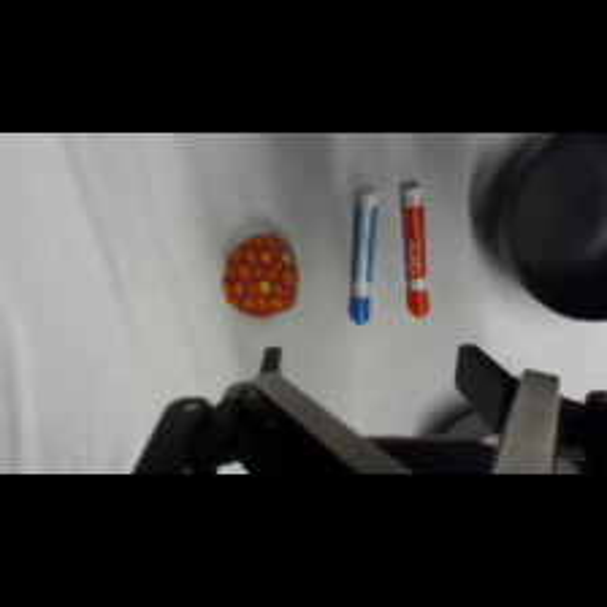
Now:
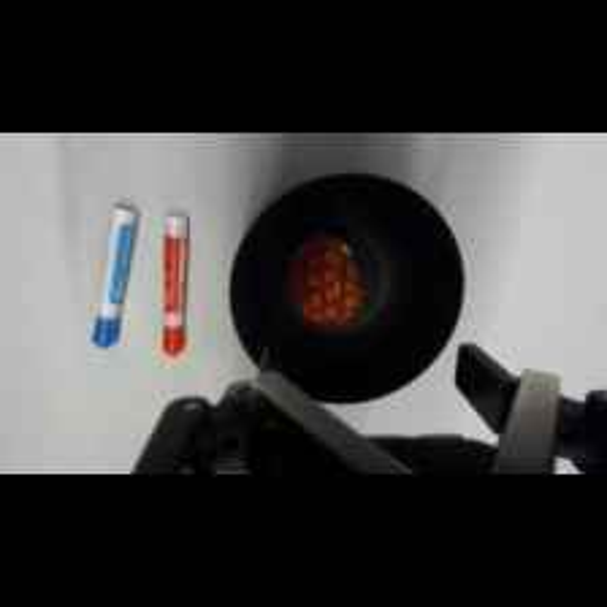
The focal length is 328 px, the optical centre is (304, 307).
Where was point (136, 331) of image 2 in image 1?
[381, 304]
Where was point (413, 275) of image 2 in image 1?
out of view
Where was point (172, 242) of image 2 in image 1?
[415, 212]
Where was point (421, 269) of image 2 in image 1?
out of view
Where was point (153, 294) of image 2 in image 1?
[393, 266]
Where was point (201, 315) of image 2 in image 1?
[438, 275]
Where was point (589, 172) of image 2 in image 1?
out of view
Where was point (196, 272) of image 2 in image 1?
[430, 236]
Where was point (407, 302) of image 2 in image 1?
out of view
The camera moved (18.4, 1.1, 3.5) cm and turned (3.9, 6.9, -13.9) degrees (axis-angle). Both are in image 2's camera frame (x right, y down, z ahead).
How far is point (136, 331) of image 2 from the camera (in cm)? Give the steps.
Same point in image 1: (381, 304)
Lens distortion: small
Corrected for the turn = (381, 304) rotated by (-3.9, -6.9, 13.9) degrees = (337, 340)
Parallax in x = 337 - 136 = 201 px
Pixels from centre = 337 - 304 = 33 px
Depth = (focal length * move right - pixels from centre * move ahead) / parallax = (328 * 18.4 - 33 * 3.5) / 201 = (6035.2 - 115.5) / 201 = 5919.7 / 201 = 29.5 cm
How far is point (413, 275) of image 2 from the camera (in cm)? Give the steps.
Same point in image 1: out of view, so can't triangulate
Depth ~ 27.7 cm
